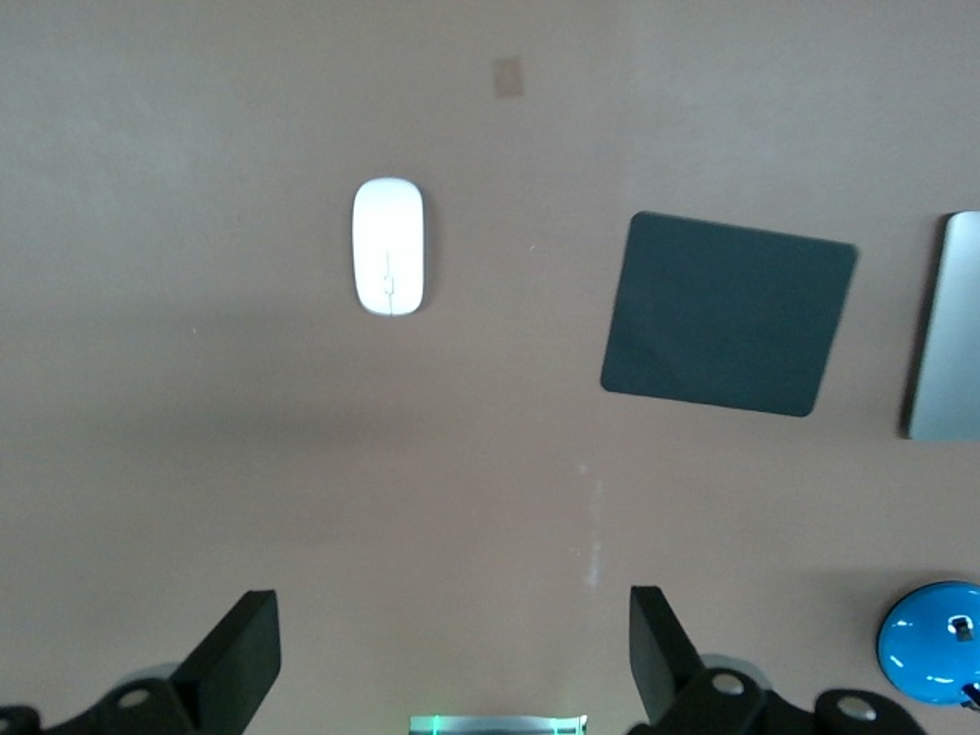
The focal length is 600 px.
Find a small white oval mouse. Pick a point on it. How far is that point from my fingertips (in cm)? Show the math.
Where the fingertips would meet: pixel (457, 598), depth ≈ 16.4 cm
Small white oval mouse: pixel (389, 221), depth ≈ 49.7 cm
Ahead = object depth - fingertip depth = 49.7 - 16.4 = 33.3 cm
Right of the fingertips ≈ -7.8 cm
Down from the fingertips ≈ -19.0 cm
Distance = √(ahead² + right² + down²) = √(33.3² + (-7.8)² + (-19.0)²) = 39.1 cm
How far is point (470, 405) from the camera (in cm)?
55.0
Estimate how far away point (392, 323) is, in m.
0.529
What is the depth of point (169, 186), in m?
0.494
